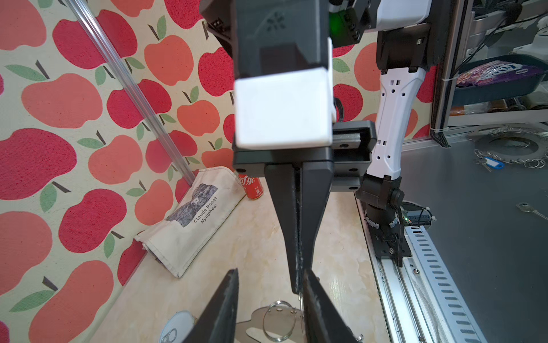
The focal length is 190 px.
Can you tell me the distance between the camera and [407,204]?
0.500 metres

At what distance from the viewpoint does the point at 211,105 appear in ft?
2.415

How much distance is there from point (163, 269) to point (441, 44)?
826 mm

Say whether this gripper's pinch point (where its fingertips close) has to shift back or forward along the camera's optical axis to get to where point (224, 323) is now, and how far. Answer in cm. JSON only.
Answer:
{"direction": "back", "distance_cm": 2.5}

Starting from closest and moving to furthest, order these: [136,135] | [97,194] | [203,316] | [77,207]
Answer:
[203,316] → [77,207] → [97,194] → [136,135]

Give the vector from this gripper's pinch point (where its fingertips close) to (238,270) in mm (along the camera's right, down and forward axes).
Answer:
(-81, 205, 416)

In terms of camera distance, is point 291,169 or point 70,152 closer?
point 291,169

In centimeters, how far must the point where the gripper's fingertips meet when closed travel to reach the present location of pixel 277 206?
4.4

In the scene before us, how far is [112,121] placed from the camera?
26.66 inches

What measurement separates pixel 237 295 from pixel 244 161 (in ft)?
0.246

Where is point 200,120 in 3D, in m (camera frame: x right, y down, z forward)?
(-0.282, -0.181, 0.782)

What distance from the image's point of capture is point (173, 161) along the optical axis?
0.896 m

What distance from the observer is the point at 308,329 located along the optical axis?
0.268 feet

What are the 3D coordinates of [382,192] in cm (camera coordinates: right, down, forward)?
(23.1, 4.8, 39.3)

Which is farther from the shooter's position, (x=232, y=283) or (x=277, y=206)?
(x=277, y=206)

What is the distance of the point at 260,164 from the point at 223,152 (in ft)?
2.456

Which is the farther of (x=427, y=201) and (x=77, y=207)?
(x=77, y=207)

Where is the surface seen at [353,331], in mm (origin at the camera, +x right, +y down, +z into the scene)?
(153, 277, 348)

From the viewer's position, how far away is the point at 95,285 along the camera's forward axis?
559mm

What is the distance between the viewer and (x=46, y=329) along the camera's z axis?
460 mm

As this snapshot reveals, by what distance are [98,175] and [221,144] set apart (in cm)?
42.2

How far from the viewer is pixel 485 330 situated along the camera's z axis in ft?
0.989

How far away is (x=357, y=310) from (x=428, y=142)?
562mm

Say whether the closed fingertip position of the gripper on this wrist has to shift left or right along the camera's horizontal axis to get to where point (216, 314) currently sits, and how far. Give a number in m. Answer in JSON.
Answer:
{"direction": "left", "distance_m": 0.017}

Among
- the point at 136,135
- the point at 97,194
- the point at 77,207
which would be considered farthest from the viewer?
the point at 136,135

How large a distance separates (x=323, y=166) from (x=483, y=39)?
0.695 m

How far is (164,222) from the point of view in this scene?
25.98 inches
